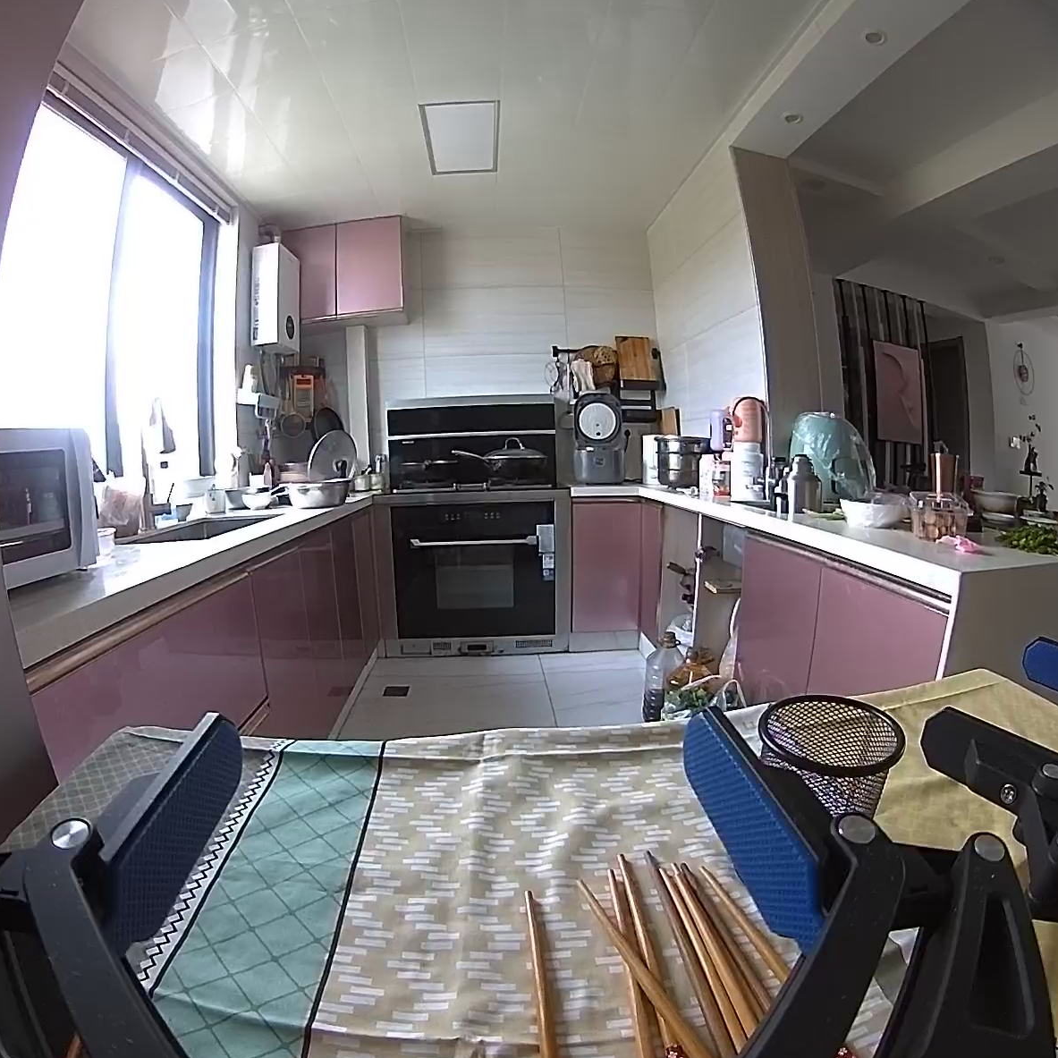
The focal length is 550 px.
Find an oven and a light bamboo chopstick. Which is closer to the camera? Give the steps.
Oven: at (478, 565), depth ≈ 258.3 cm
Light bamboo chopstick: at (651, 989), depth ≈ 18.6 cm
Compare the depths: 18.6 < 258.3
Closer: light bamboo chopstick
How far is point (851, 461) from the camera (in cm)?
147.8
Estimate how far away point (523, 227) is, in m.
2.763
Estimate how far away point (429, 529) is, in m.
2.550
